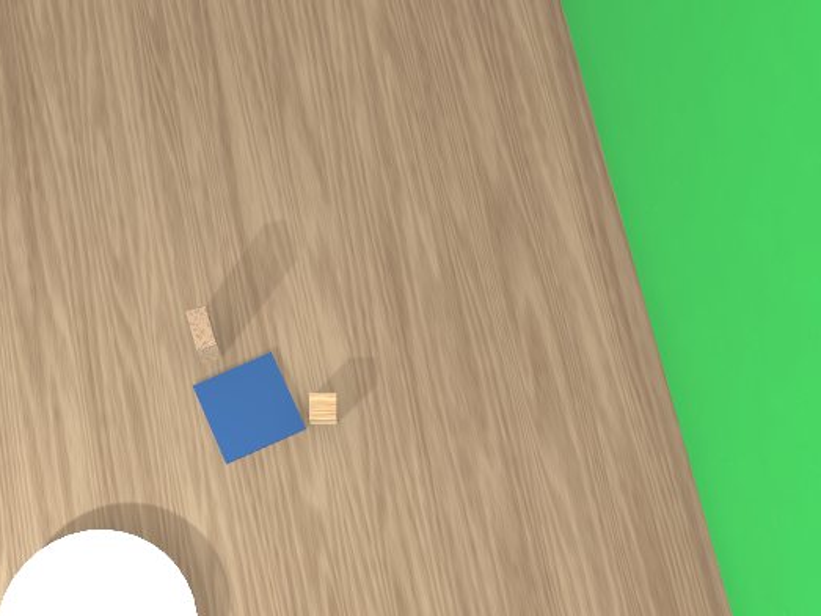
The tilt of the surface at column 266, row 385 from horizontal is 0°.
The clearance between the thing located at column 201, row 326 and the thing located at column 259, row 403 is 16 mm.
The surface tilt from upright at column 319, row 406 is 90°.
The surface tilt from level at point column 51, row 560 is 29°.
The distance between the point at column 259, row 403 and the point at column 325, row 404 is 74 mm.
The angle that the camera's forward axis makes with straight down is 18°.
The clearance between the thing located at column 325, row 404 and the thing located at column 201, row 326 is 104 mm.
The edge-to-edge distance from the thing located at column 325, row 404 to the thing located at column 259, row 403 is 6 mm.
